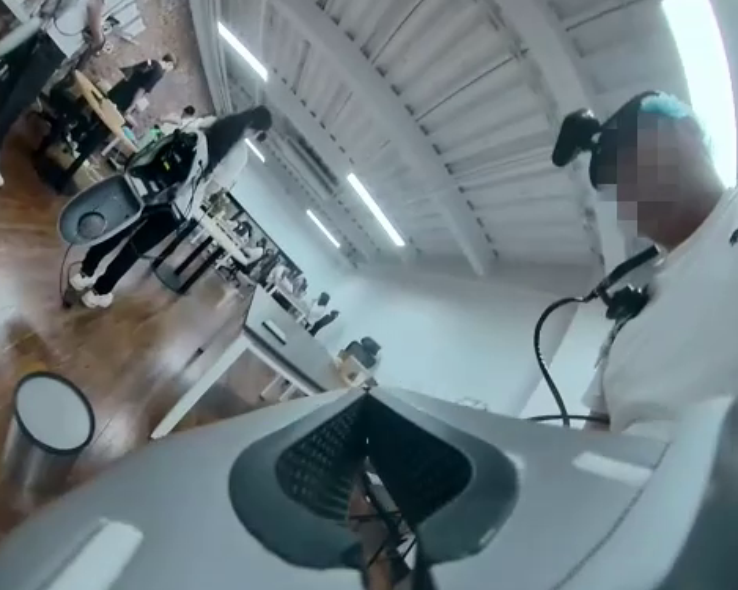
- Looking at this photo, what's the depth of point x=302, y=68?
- Approx. 226.7 centimeters
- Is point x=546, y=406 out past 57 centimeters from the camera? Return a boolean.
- True
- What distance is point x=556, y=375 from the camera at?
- Approx. 134.6 centimeters
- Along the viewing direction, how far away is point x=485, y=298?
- Approx. 244.5 centimeters
